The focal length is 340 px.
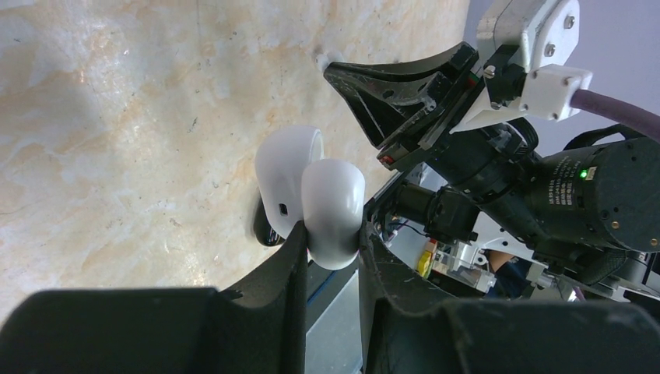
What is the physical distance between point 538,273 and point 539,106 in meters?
1.051

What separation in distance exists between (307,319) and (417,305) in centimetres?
43.2

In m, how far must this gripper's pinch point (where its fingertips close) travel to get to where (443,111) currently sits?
0.107

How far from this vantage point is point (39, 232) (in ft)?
0.549

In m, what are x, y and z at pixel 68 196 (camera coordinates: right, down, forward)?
(-0.139, 0.005, 0.173)

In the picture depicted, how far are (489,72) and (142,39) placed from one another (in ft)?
0.588

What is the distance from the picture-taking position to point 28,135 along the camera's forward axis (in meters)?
0.151

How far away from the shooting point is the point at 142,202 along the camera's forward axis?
0.685ft

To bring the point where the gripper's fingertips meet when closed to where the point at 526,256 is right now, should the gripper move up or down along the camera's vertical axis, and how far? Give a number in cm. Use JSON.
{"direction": "down", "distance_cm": 7.6}

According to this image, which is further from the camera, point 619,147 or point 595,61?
point 595,61

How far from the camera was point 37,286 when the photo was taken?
175 mm

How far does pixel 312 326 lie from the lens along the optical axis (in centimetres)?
48.6

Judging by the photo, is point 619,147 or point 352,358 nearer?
point 619,147

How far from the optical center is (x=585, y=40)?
0.579 meters

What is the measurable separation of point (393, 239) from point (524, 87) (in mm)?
546

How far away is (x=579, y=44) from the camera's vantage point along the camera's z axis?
23.10 inches

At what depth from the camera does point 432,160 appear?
0.240m

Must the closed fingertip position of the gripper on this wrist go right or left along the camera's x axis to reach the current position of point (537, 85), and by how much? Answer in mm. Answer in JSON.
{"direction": "right", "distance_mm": 90}

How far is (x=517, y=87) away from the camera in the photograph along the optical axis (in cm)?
15.7

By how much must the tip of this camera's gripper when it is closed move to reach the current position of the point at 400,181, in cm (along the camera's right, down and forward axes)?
(11.3, -2.8, 43.7)

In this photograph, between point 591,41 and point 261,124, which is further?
point 591,41

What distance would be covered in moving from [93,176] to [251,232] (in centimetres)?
14.8

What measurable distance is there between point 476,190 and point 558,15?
122mm

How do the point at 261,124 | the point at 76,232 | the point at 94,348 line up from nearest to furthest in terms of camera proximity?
1. the point at 94,348
2. the point at 76,232
3. the point at 261,124

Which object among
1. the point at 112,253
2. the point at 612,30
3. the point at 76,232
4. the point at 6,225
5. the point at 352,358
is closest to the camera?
the point at 6,225

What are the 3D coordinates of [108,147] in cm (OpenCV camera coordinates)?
(-12.3, -2.1, 18.1)

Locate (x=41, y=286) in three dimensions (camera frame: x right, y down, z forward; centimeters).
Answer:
(-15.6, 5.3, 17.6)
